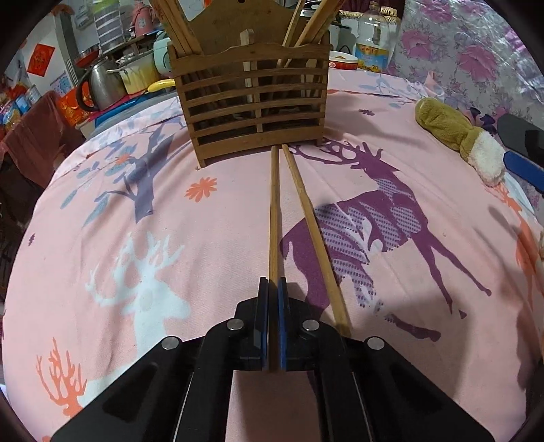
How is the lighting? Bright enough, with soft shadows
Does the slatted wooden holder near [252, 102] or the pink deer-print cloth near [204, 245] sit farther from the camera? The slatted wooden holder.
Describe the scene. A table is covered with a pink cloth printed with purple, blue and orange deer and plants. A slatted wooden holder with sticks in it stands toward the back, and two thin wooden sticks are in front of it near a black gripper. Kettles and other kitchen items are in the background, and an olive-green item with a white end lies on the right.
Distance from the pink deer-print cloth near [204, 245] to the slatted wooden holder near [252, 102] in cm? 14 centimeters.
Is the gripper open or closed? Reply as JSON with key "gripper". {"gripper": "closed"}
